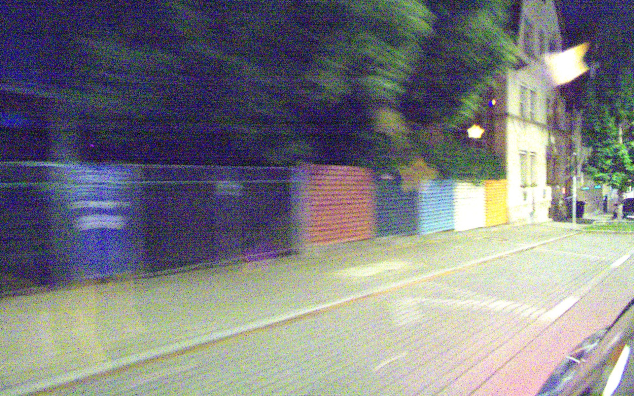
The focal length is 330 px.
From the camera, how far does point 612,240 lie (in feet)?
35.9

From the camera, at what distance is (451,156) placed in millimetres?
10846

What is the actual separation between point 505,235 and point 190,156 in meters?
16.5

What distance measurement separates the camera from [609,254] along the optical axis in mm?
8374

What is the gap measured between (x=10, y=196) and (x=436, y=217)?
10.1 meters

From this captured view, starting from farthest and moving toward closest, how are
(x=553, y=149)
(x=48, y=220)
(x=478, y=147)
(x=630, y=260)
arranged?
(x=553, y=149) > (x=478, y=147) > (x=630, y=260) > (x=48, y=220)

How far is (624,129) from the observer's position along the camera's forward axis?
15.0 metres

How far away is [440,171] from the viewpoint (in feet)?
35.0

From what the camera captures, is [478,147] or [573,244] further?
[478,147]

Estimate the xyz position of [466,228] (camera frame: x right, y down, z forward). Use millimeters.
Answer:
(5547, 1183, 11812)

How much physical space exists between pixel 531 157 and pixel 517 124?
7.17ft

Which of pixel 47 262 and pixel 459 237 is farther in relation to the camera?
pixel 459 237

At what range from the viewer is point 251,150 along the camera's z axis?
6.87m

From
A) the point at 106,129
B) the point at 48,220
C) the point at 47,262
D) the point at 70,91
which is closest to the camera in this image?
the point at 48,220

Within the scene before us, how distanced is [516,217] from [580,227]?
99.7 inches

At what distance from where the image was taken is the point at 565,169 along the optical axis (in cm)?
1938

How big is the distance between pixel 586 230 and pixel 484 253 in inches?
352

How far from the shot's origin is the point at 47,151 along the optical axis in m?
21.2

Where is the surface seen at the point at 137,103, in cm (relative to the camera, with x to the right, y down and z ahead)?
(-283, -142, 530)

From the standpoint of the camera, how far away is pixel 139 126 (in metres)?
6.43

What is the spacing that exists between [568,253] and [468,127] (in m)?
8.27

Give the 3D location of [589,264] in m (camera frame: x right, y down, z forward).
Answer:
(6.08, 1.48, 7.19)
